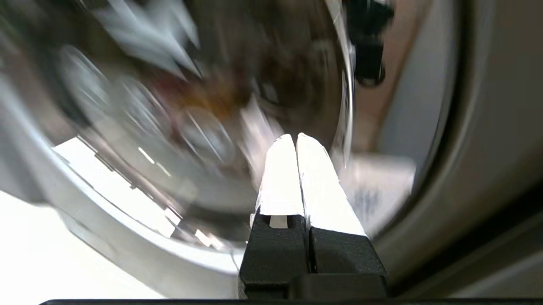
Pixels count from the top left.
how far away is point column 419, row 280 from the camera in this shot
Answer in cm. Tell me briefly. From the lens, point column 419, row 280 is about 30.2 centimetres away.
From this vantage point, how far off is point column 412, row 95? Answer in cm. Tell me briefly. Point column 412, row 95 has a depth from the camera of 18.6 centimetres.
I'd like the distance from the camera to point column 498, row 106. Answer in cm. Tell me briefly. Point column 498, row 106 sits 16.9 centimetres from the camera.
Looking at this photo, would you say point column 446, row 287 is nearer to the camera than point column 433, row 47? No.
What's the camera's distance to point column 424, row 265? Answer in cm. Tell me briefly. Relative to the camera, point column 424, row 265 sits at a depth of 28.7 centimetres.
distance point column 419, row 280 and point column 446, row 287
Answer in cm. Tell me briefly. The distance of point column 419, row 280 from point column 446, row 287 is about 3.1 centimetres.
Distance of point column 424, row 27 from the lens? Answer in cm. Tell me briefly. The distance from the camera to point column 424, row 27 is 15.9 centimetres.
